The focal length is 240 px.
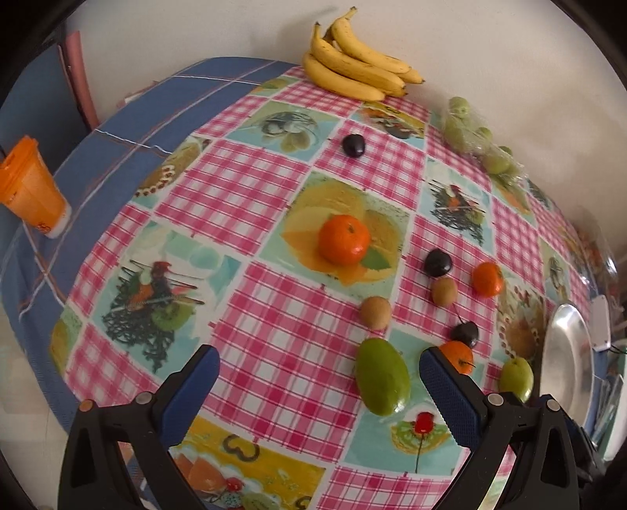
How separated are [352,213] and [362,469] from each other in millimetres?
225

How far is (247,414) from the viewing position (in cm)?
14.6

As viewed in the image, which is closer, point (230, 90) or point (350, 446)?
point (350, 446)

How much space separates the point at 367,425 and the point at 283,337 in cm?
9.4

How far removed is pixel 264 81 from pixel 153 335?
17.10 inches

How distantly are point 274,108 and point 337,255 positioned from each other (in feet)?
0.845

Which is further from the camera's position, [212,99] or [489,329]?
[212,99]

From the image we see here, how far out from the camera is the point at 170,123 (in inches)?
9.96

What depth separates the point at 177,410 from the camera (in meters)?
0.063

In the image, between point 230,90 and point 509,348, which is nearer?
point 509,348

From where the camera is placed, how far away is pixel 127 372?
0.138 metres

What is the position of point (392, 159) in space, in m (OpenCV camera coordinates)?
(0.095, -0.147, 0.269)

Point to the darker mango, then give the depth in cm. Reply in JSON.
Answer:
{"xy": [381, 377], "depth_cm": 14.1}

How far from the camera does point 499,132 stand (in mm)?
317

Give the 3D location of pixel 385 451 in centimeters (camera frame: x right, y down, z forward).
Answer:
(5.2, 13.5, 14.6)

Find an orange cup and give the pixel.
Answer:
(31, 192)

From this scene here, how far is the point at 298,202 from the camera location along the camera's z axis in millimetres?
221

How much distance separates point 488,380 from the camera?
0.588 ft

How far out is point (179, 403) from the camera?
65 millimetres
